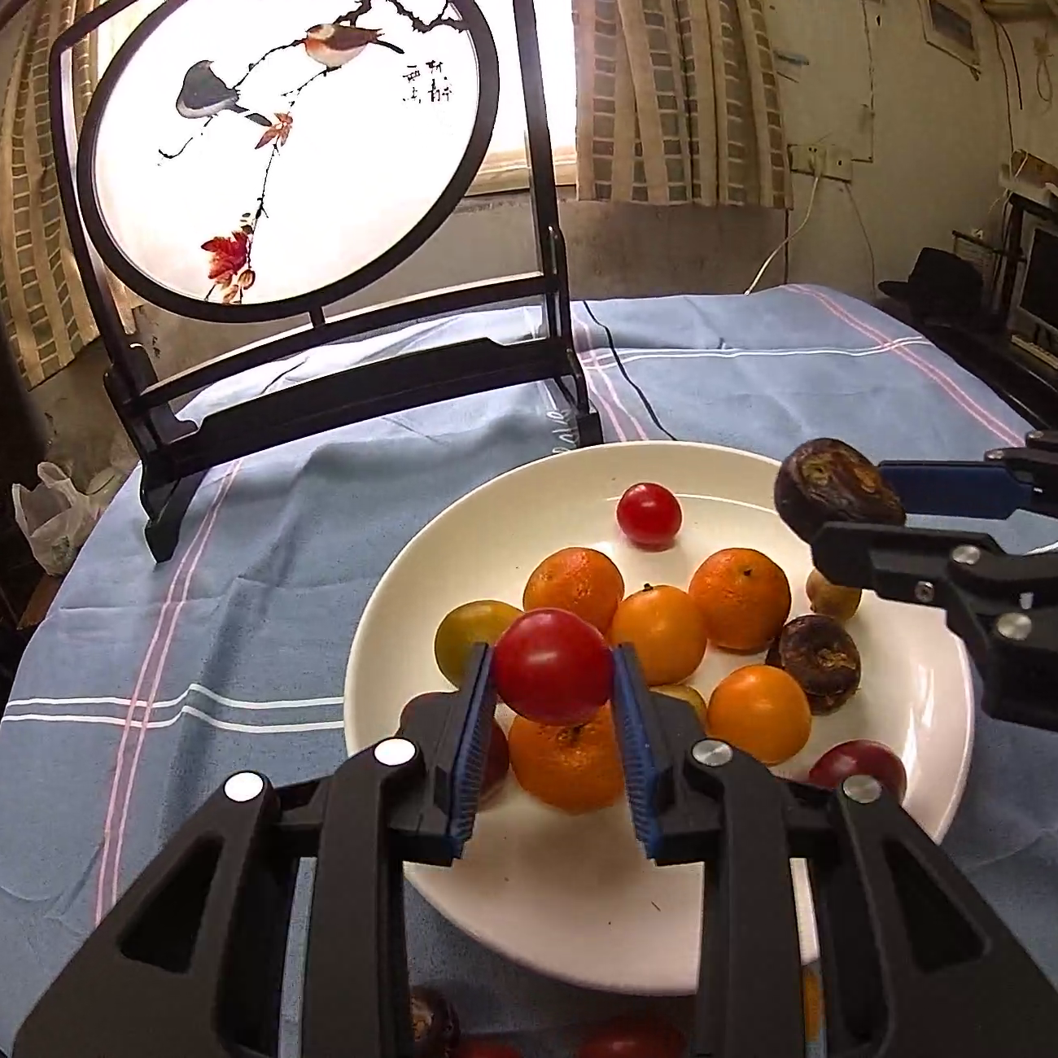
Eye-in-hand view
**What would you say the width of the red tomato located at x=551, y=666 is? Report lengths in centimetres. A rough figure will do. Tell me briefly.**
Maybe 3 cm.

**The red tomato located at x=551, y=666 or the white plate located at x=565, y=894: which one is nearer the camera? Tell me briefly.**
Closer: the red tomato

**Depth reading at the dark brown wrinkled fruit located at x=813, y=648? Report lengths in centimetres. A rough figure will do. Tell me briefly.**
The camera is 17 cm from the dark brown wrinkled fruit located at x=813, y=648.

